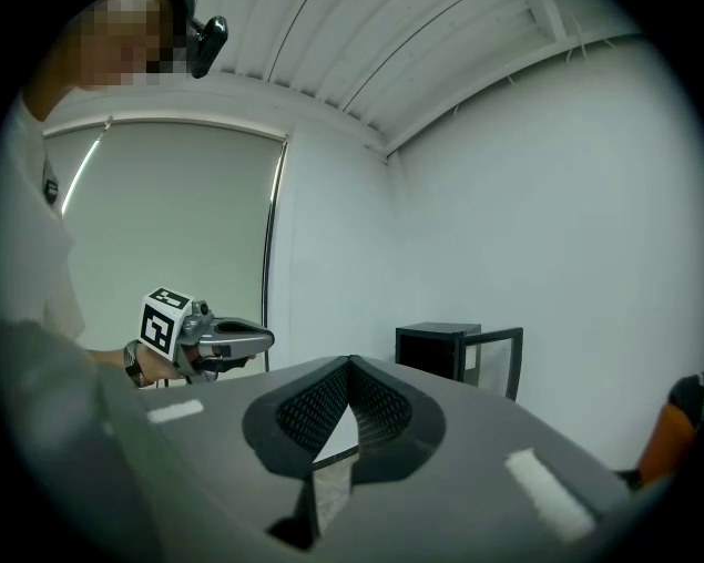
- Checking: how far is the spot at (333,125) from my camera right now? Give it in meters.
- Roughly 1.193 m
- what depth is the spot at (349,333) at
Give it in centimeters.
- Roughly 107.2 cm
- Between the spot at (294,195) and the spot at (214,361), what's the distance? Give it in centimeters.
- Roughly 104.0 cm
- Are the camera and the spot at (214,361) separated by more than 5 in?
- Yes
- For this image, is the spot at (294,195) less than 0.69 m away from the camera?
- No
